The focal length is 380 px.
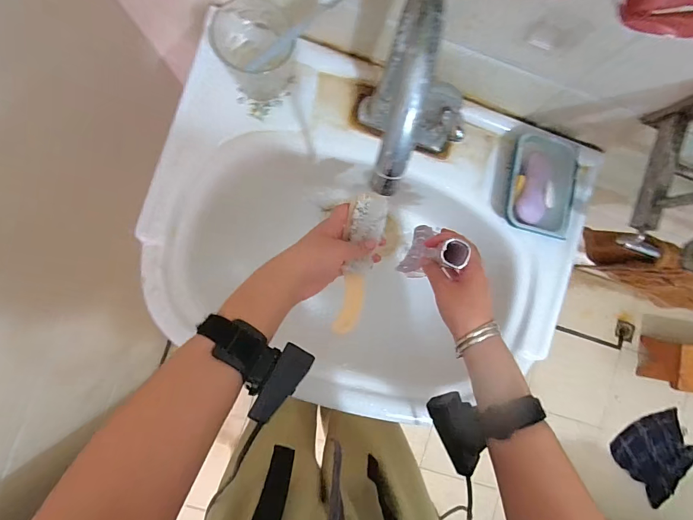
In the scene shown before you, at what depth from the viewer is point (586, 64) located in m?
0.391

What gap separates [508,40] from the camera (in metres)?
0.389

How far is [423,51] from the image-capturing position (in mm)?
233

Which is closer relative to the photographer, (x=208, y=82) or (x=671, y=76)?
(x=671, y=76)

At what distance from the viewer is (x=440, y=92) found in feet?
1.414

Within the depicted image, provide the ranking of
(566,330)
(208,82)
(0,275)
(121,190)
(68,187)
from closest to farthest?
(208,82), (0,275), (68,187), (121,190), (566,330)

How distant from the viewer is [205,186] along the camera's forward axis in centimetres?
50.8

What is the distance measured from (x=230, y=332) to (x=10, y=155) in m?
0.495

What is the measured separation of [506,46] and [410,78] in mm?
240

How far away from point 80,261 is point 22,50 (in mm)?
338

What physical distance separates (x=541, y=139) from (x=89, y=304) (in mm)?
844

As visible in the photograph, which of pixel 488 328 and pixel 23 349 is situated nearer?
pixel 488 328

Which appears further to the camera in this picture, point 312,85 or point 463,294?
point 312,85

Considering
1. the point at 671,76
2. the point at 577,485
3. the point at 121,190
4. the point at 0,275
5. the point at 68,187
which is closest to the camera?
the point at 577,485

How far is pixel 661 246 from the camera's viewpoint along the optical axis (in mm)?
451

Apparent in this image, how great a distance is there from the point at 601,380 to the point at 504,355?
64.42 inches

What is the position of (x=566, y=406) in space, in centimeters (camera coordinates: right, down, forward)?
(101.7, 67.2, 171.8)

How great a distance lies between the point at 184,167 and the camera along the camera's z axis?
496mm

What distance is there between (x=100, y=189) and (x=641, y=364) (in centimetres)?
205.9

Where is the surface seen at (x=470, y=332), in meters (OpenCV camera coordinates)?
(0.126, 0.072, 0.378)

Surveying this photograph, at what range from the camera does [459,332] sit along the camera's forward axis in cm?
38.2

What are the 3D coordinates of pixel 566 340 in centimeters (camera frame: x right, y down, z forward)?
(103.1, 37.3, 173.1)

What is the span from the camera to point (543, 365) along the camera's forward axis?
1.798 meters
